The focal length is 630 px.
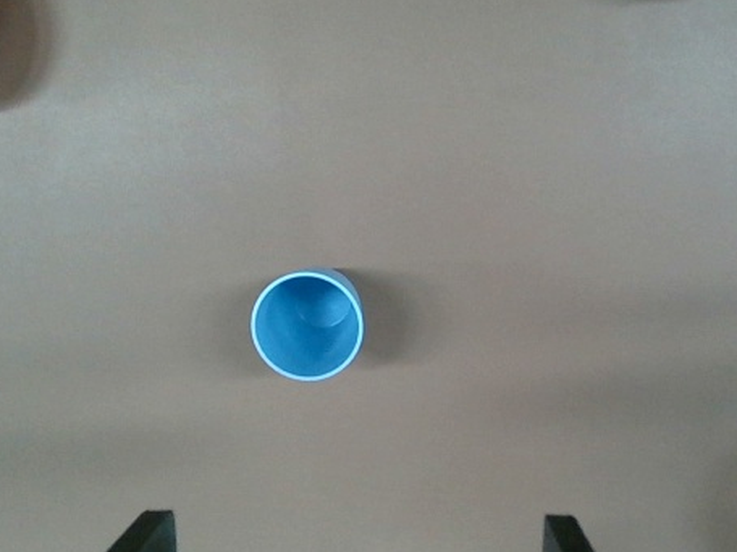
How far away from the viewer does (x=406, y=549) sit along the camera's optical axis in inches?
22.65

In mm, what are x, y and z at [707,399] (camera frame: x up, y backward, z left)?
(-110, -535, -303)

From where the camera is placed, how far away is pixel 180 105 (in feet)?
1.73

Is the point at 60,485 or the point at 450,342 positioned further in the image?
the point at 60,485

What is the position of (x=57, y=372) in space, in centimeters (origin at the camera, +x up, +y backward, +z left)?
(-8.6, -56.9, 27.7)

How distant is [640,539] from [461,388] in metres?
0.23

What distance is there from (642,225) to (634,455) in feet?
0.69

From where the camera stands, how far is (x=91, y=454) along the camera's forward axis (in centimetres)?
57.9

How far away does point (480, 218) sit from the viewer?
1.719 ft

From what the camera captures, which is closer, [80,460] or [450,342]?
[450,342]

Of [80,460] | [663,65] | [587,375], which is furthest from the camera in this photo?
[80,460]

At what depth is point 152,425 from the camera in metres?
0.57

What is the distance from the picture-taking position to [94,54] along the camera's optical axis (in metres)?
0.52

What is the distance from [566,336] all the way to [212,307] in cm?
30.9

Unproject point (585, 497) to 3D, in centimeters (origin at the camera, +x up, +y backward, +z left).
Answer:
(-20.5, -55.6, -20.1)

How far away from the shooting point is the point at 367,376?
0.55m

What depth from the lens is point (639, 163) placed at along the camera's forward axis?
509 millimetres

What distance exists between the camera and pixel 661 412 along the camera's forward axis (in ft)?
1.77

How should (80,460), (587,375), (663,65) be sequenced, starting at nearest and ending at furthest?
(663,65), (587,375), (80,460)

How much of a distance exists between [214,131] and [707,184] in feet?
1.35

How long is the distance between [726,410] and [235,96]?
1.659ft

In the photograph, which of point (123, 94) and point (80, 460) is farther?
point (80, 460)

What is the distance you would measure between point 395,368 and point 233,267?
6.49 inches
